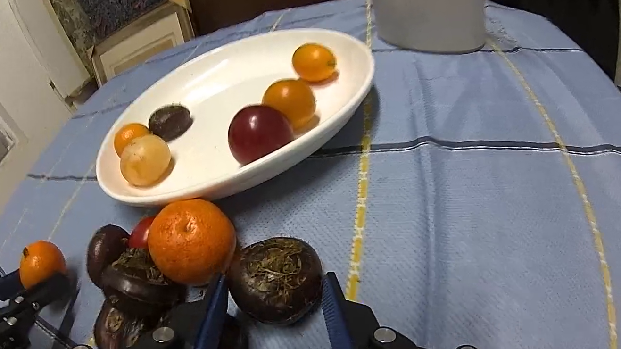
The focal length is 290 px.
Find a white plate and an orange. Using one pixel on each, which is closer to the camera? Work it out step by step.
White plate: pixel (230, 78), depth ≈ 30.7 cm
Orange: pixel (191, 235), depth ≈ 13.5 cm
Compare the depths: 13.5 < 30.7
Closer to the camera: orange
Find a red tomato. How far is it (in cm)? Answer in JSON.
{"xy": [138, 239], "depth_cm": 15.9}
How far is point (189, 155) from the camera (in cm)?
22.8
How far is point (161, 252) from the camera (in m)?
0.136
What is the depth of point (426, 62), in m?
0.233
